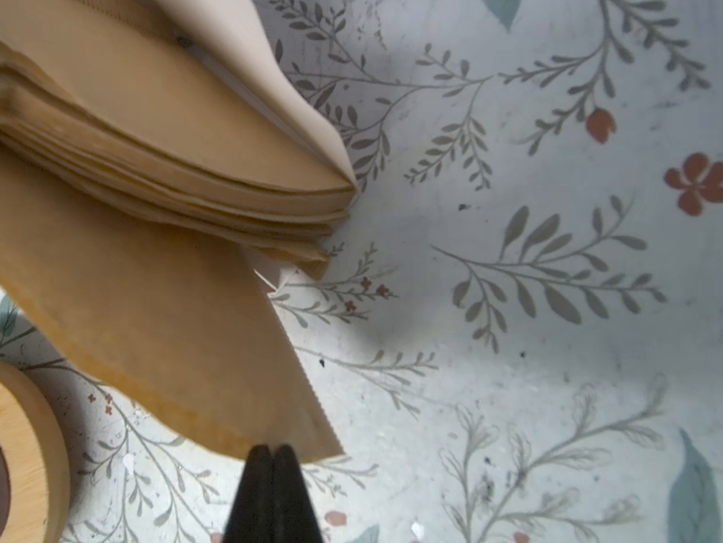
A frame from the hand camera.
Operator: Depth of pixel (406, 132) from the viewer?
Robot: 15.1 cm.
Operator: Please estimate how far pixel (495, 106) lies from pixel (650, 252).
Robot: 6.5 cm.
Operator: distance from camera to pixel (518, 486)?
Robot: 15.2 cm.
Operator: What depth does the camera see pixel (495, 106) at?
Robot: 14.8 cm.
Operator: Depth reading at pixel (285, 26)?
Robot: 15.2 cm.
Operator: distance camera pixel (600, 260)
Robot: 14.8 cm.
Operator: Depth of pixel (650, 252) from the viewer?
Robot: 14.7 cm.
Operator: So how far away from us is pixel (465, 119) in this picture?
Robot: 14.9 cm.
